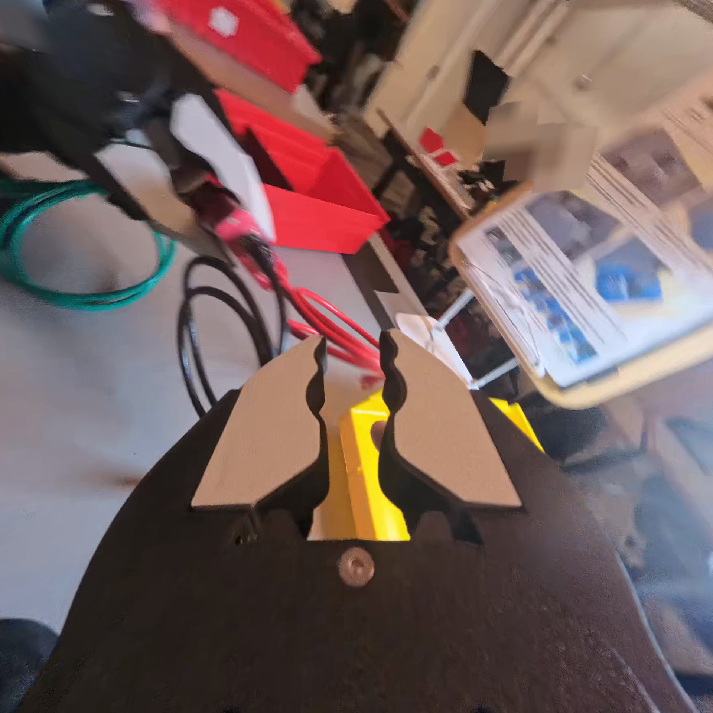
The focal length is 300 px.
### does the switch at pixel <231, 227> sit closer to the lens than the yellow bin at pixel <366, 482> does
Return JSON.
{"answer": true}

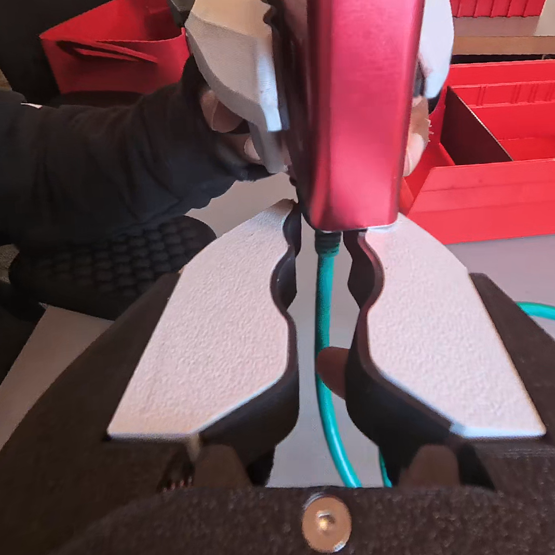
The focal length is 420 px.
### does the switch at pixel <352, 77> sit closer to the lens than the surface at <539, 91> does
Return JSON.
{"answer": true}

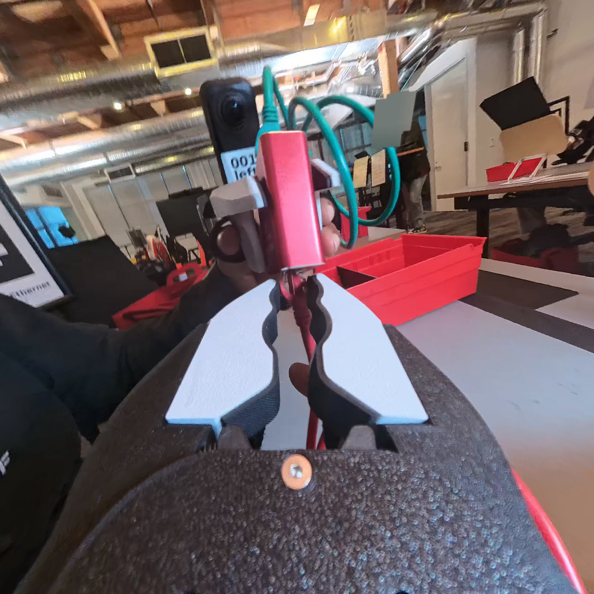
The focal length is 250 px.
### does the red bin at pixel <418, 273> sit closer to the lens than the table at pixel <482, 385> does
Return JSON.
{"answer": false}

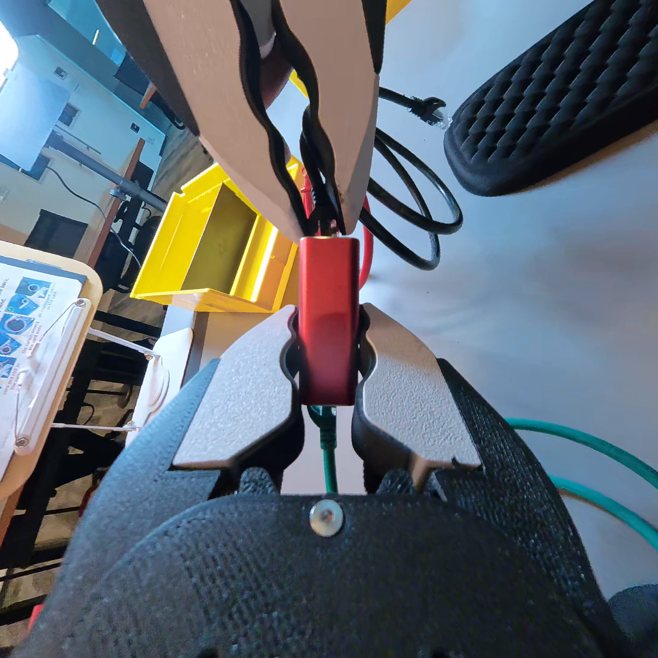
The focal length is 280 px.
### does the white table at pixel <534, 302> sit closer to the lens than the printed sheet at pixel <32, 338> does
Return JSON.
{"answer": true}

